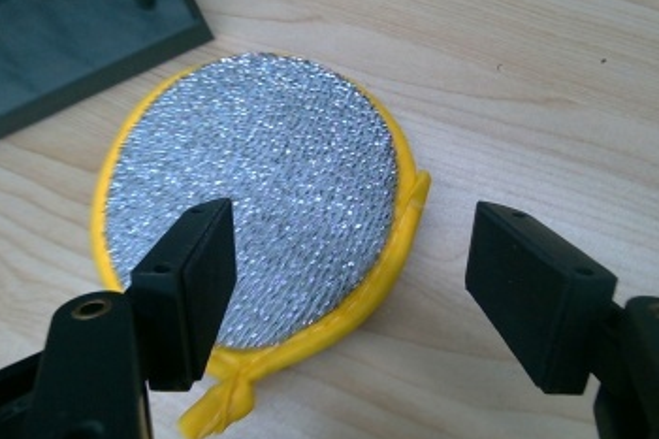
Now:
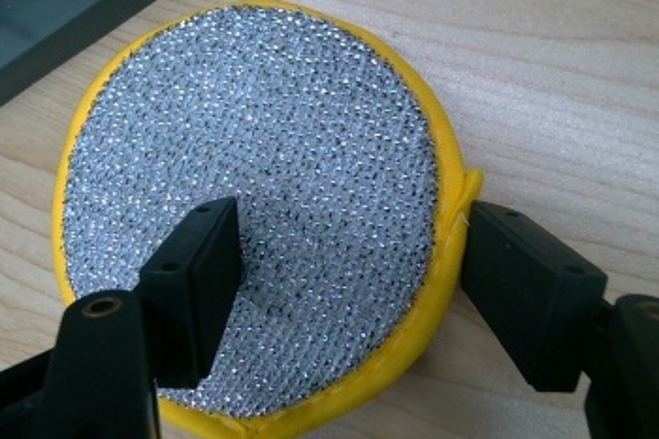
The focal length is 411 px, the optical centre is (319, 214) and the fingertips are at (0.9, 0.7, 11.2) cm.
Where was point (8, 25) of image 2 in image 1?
[74, 54]
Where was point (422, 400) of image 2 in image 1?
[384, 354]
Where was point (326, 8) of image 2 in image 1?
[322, 62]
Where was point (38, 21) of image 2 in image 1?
[100, 53]
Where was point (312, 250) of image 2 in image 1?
[306, 214]
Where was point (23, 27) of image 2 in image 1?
[86, 57]
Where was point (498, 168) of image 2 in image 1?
[437, 179]
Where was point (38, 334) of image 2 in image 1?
[49, 304]
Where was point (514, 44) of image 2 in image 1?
[449, 98]
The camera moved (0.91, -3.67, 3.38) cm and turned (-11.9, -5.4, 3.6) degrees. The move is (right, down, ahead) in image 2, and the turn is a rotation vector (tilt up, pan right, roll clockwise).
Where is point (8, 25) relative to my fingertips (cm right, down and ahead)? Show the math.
Same point in image 1: (74, 54)
Lens distortion: small
Corrected for the turn = (74, 54) rotated by (11.9, 5.4, -3.6) degrees = (89, -26)
Disparity in x = 89 − 8 = 81 px
Pixels from centre = 89 − 319 = -230 px
Depth = (focal length × move right − pixels from centre × move ahead) / disparity = (411 × 0.91 − (-230) × 3.38) / 81 = (374.01 − (-777.4)) / 81 = 1151.41 / 81 = 14.2 cm
Right of the camera ≈ -10.9 cm
Down from the camera ≈ -6.6 cm
Offset = (right, down, depth) − fingertips = (-10.9, -6.6, 14.2) − (0.9, 0.7, 11.2) = (-11.8, -7.3, 3.0) cm
Between the fingers? no
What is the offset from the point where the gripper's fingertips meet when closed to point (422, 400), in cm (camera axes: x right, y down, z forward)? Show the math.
Same point in image 1: (384, 354)
Lens distortion: small
Corrected for the turn = (384, 354) rotated by (11.9, 5.4, -3.6) degrees = (426, 260)
Disparity in y = 260 − 400 = -140 px
Pixels from centre = 260 − 214 = 46 px
Depth = (focal length × move down − pixels from centre × move ahead) / disparity = (411 × (-3.67) − 46 × 3.38) / (-140) = (-1508.37 − 155.48) / (-140) = -1663.85 / (-140) = 11.9 cm
Right of the camera = (x − centre x) × depth / focal length = (422 − 319) × 11.9 / 411 = 3.0 cm
Down from the camera = (y − centre y) × depth / focal length = (400 − 214) × 11.9 / 411 = 5.4 cm
Offset = (right, down, depth) − fingertips = (3.0, 5.4, 11.9) − (0.9, 0.7, 11.2) = (2.1, 4.7, 0.7) cm
Between the fingers? no
